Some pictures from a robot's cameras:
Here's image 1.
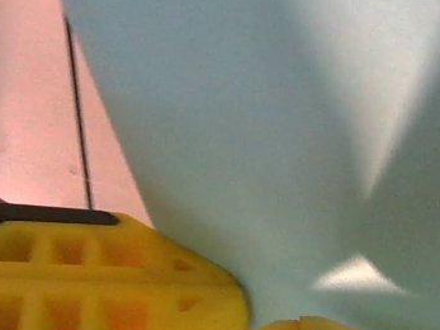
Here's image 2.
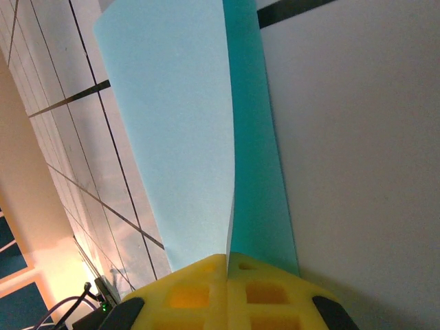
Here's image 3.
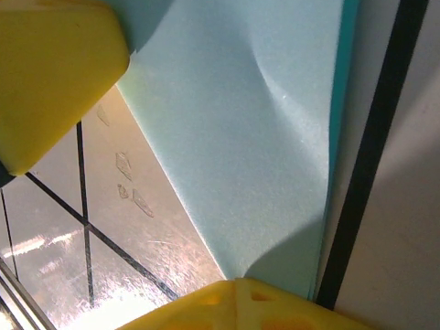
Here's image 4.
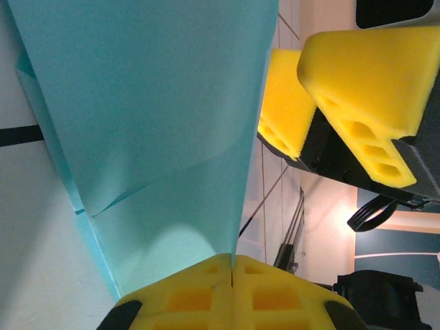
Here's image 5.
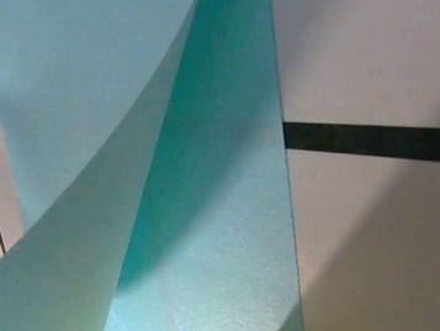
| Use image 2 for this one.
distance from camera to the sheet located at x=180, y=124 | 0.10 m |
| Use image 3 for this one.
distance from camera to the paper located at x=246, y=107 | 0.08 m |
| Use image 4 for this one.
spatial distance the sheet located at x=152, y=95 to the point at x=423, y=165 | 0.09 m |
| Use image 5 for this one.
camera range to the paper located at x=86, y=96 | 0.11 m |
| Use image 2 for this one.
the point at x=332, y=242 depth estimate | 0.07 m |
